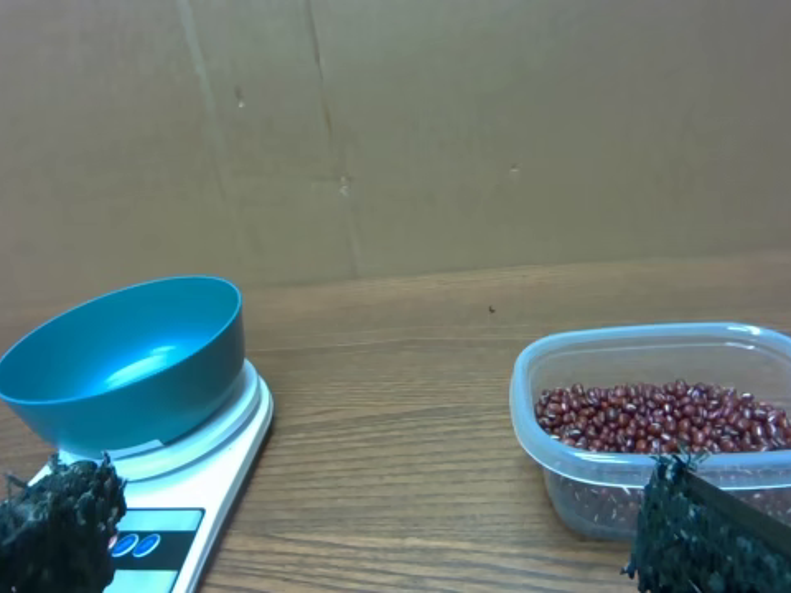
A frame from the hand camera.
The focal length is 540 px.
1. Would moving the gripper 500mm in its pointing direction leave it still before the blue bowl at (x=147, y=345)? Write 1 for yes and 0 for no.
0
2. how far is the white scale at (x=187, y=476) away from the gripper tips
About 294mm
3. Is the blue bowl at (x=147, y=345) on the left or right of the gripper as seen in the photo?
Left
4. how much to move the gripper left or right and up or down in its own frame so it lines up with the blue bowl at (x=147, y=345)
202mm to the left / 153mm down
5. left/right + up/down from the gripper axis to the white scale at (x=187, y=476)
130mm to the left / 180mm down
